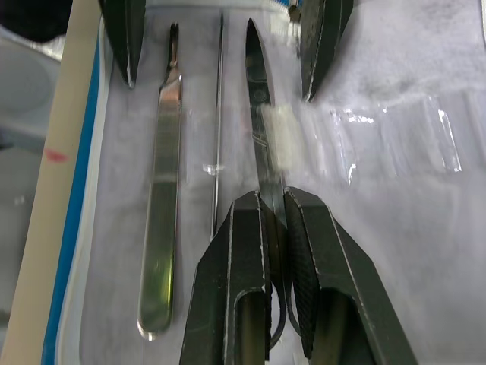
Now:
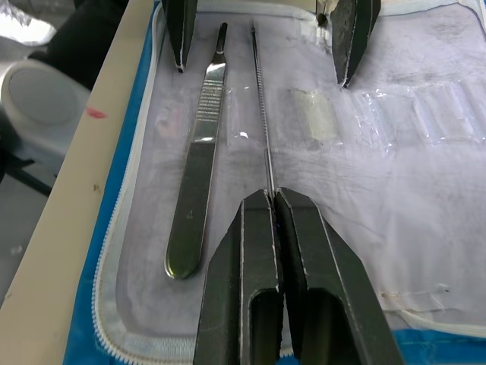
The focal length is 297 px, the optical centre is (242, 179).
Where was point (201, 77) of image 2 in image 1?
[157, 96]
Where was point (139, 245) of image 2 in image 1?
[100, 304]
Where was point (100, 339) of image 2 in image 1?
out of view
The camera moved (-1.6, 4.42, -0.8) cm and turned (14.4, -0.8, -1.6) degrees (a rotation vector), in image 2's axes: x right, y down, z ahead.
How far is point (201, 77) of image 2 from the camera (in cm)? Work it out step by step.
Match in image 1: (157, 96)
Lens distortion: small
With the camera's turn undone = (157, 96) rotated by (-14.4, 0.8, 1.6) degrees = (166, 171)
Shift in y = 171 - 77 = 94 px
Pixels from centre = 171 - 179 = -8 px
Depth = (focal length * move down - pixels from centre * move ahead) / shift = (297 * 4.42 - (-8) * (-0.8)) / 94 = (1312.74 - 6.4) / 94 = 1306.34 / 94 = 13.9 cm
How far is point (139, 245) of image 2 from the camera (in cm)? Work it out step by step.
Match in image 1: (100, 304)
Lens distortion: small
With the camera's turn undone = (100, 304) rotated by (-14.4, 0.8, 1.6) degrees = (79, 398)
Shift in y = 398 - 245 = 153 px
Pixels from centre = 398 - 179 = 219 px
Depth = (focal length * move down - pixels from centre * move ahead) / shift = (297 * 4.42 - 219 * (-0.8)) / 153 = (1312.74 - (-175.2)) / 153 = 1487.94 / 153 = 9.7 cm
